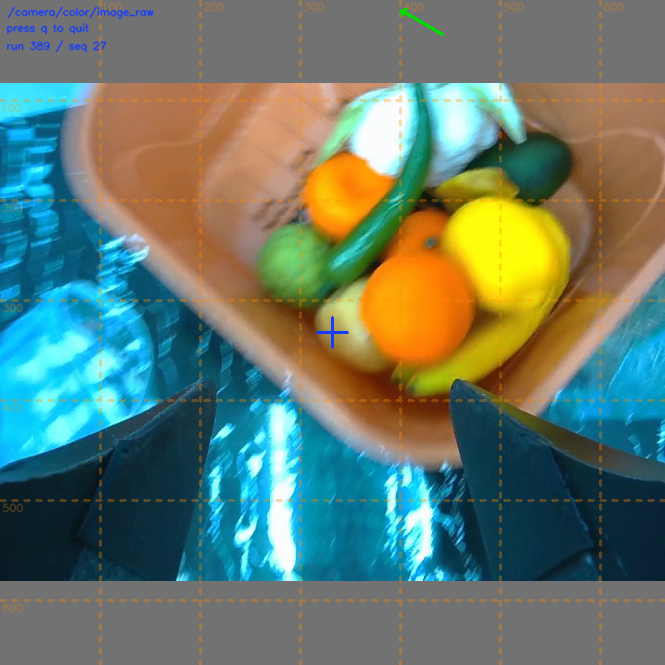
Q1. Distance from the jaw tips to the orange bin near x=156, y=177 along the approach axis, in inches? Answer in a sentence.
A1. Along the gripper's pointing direction, the orange bin near x=156, y=177 lies ahead of the fingertips by 10.5 inches.

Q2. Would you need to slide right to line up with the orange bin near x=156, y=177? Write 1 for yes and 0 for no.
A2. 0

